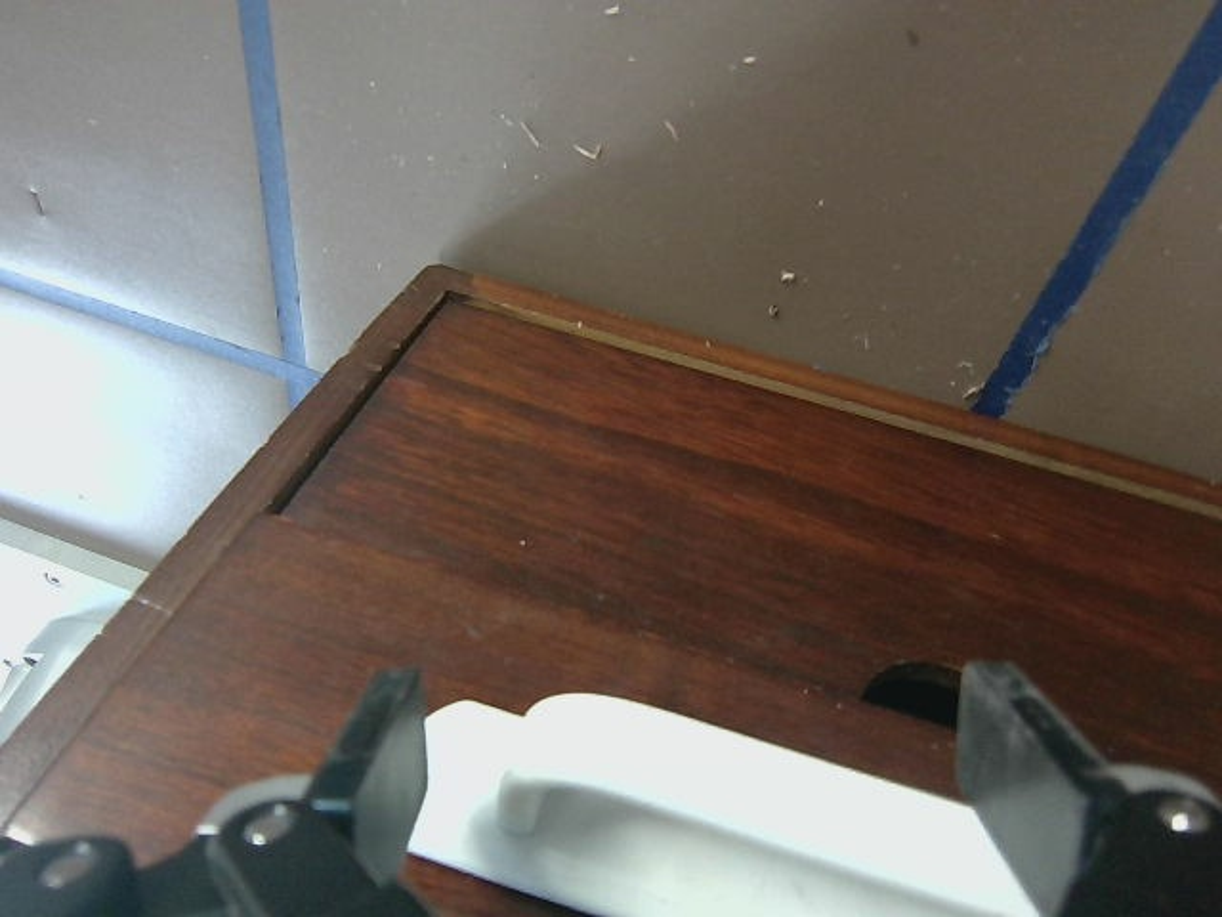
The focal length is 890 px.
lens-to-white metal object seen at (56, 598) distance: 516 millimetres.
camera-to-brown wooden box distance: 225 millimetres.
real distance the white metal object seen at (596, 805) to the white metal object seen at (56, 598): 484 millimetres.
